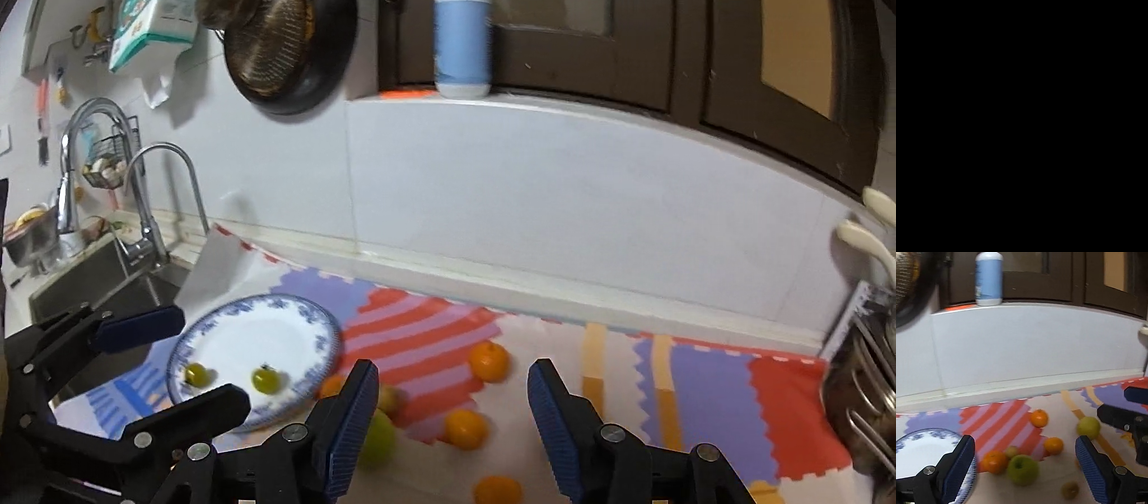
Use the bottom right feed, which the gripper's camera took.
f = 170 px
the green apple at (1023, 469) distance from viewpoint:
21.3 centimetres
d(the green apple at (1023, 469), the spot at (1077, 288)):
48.2 centimetres
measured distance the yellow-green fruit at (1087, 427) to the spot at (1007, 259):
45.1 centimetres
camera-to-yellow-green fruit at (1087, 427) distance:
29.8 centimetres
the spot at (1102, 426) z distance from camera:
34.9 centimetres
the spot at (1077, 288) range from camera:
42.3 centimetres
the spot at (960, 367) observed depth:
37.5 centimetres
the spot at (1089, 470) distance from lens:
7.8 centimetres
